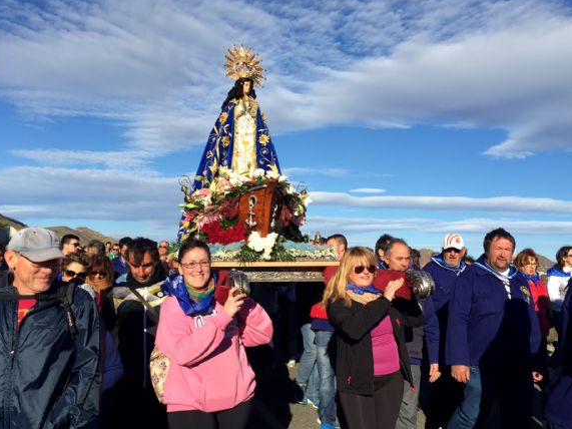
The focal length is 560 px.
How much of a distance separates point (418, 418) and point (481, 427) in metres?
0.76

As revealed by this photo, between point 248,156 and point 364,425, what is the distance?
639 centimetres

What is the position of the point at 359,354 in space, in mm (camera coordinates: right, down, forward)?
(560, 1070, 4260)

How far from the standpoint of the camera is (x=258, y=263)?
6.46 metres

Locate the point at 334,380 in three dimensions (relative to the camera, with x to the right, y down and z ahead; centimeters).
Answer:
(53, 184, 618)

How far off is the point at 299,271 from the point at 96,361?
3769 millimetres

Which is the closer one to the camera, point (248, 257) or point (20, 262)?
point (20, 262)

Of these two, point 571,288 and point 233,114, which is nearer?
point 571,288

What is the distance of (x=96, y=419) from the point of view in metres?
3.17

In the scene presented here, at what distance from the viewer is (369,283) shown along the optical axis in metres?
4.49

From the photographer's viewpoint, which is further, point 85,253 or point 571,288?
point 85,253

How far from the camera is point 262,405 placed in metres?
7.30

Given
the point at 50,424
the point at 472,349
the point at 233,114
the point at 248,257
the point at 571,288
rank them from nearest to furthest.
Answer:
the point at 50,424 → the point at 571,288 → the point at 472,349 → the point at 248,257 → the point at 233,114

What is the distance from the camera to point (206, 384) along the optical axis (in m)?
3.64

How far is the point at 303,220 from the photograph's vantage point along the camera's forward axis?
8.07 metres

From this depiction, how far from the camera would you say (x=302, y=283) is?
777 centimetres

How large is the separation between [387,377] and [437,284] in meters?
2.52

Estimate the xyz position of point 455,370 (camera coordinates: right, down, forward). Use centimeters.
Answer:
(154, 142, 506)

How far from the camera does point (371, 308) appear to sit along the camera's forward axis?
14.0 ft

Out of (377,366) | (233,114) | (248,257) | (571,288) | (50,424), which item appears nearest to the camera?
(50,424)

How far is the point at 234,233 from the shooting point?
7.03 metres

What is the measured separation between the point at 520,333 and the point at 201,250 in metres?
3.11

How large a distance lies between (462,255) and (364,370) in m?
3.12
